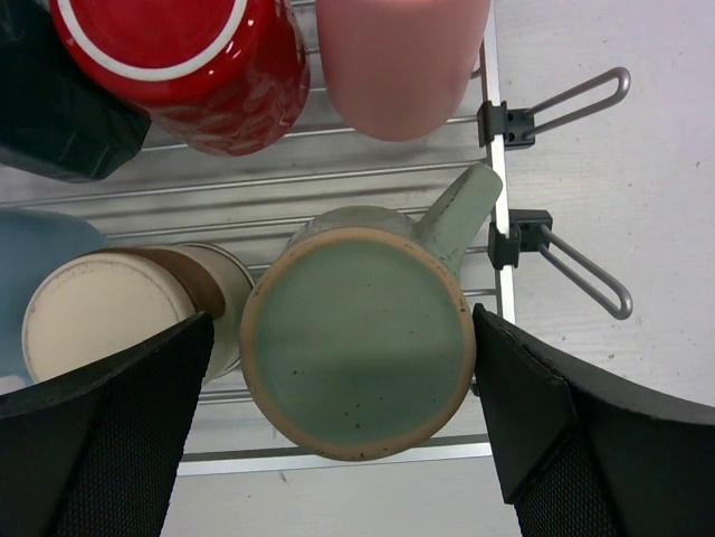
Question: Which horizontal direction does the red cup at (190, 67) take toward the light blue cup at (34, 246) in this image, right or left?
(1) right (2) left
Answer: (2)

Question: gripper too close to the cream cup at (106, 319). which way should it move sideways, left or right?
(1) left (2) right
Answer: (2)

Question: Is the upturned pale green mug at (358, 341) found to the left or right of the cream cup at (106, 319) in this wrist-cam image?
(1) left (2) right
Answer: (2)

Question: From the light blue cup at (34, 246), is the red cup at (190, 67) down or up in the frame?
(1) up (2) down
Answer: (1)

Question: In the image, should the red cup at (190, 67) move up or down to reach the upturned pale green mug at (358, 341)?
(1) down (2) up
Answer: (1)

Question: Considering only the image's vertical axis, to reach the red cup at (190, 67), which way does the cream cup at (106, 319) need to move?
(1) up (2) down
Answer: (1)

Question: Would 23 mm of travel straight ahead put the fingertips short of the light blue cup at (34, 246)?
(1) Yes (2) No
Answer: (1)

